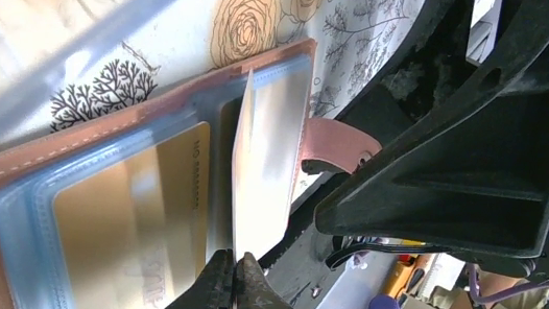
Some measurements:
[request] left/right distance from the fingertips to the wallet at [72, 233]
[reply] 4.2 centimeters left
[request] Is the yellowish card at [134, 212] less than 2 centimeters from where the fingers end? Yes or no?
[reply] no
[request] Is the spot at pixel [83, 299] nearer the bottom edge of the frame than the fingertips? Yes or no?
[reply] yes
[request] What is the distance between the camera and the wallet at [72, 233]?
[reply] approximately 11.8 centimeters
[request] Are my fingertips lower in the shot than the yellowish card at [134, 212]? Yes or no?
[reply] yes
